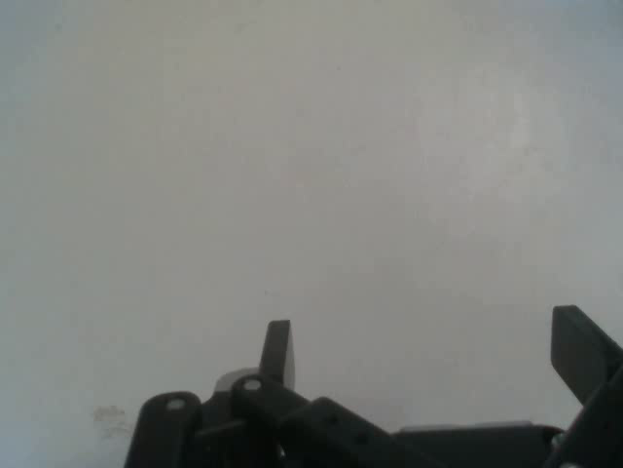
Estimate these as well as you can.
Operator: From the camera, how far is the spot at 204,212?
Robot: Somewhere near 35.8 cm.
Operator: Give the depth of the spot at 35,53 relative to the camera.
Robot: Estimated at 36.8 cm.
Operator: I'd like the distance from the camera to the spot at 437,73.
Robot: Depth: 36.3 cm.
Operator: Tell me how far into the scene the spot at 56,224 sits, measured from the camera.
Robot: About 35.8 cm.
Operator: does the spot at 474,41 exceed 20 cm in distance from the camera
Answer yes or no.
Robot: Yes.
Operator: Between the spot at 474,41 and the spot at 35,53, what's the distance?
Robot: I'd say 27.1 cm.
